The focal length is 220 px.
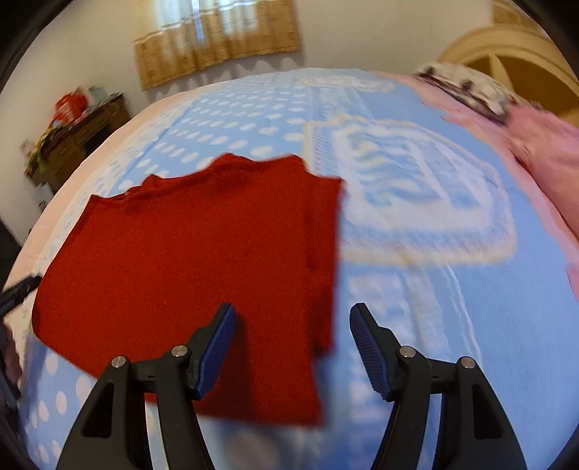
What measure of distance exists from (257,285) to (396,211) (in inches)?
6.15

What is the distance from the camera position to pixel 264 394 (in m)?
0.11

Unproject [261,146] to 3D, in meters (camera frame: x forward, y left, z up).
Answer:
(0.306, 0.044, 0.153)

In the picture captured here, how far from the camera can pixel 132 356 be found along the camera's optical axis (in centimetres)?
12.8

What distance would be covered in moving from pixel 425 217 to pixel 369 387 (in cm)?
17.0

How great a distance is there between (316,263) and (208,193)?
156 mm

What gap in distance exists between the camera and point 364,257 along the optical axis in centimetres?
18.2

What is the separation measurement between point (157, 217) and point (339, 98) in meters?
0.48

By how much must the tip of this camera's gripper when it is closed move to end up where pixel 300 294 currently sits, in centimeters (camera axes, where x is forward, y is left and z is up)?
(1.7, -0.5, 0.7)

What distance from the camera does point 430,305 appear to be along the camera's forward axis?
14.2 cm

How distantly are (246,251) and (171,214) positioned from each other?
129 millimetres

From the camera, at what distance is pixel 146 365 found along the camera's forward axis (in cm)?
6.6

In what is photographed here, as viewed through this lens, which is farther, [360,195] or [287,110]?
[287,110]

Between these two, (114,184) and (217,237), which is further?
(114,184)

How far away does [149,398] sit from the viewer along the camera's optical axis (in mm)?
109

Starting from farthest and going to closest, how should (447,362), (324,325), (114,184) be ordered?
(114,184), (324,325), (447,362)

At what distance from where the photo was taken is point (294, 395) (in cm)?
10.6

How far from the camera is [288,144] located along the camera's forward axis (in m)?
0.30

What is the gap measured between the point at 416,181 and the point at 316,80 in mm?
641

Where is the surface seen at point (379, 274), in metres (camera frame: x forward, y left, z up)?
(0.170, -0.071, -0.020)

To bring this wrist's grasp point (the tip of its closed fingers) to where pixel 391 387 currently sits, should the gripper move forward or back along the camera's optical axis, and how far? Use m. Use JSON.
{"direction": "back", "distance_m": 0.069}

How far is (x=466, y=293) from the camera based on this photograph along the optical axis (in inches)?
5.48

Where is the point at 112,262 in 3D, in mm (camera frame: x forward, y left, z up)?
(200, 213, -15)

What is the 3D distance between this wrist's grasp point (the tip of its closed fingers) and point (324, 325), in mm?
26

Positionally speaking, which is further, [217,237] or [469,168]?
[469,168]

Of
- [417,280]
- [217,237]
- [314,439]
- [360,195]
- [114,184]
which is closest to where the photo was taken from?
[314,439]

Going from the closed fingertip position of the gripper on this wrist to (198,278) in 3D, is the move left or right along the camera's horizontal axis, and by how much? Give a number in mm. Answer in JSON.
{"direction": "left", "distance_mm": 76}
